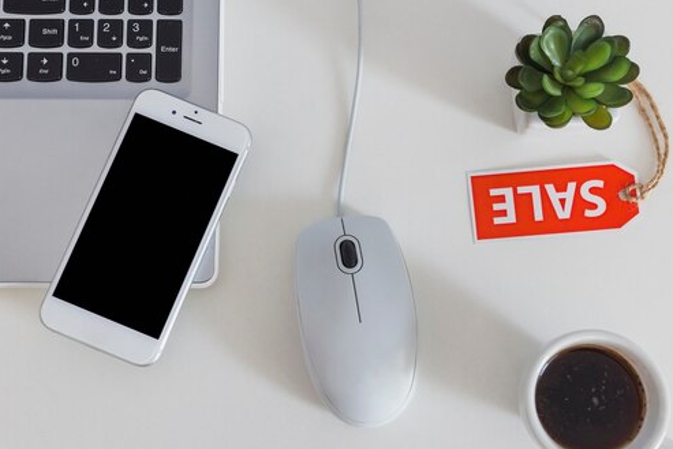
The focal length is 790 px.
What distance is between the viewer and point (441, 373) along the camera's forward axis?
57 cm

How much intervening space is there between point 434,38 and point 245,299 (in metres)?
0.25

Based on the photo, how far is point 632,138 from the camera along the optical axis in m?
0.60

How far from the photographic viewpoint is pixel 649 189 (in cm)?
59

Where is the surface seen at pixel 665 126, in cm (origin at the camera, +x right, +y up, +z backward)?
(25, 7, -60)

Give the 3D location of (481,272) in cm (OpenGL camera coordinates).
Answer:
(11, -4, -59)

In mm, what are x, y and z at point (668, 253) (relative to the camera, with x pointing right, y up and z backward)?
(248, -21, -589)

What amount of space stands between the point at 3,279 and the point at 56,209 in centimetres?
6

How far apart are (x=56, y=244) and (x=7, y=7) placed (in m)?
0.18

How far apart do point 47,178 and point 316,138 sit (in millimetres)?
198

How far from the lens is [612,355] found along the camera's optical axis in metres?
0.52

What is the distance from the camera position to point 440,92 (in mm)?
608

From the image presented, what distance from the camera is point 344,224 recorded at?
559 millimetres

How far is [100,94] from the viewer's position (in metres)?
0.57

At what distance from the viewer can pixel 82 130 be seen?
0.57 meters

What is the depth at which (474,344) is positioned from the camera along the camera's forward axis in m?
0.58

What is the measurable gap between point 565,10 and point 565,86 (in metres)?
0.12

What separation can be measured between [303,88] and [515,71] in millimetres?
161
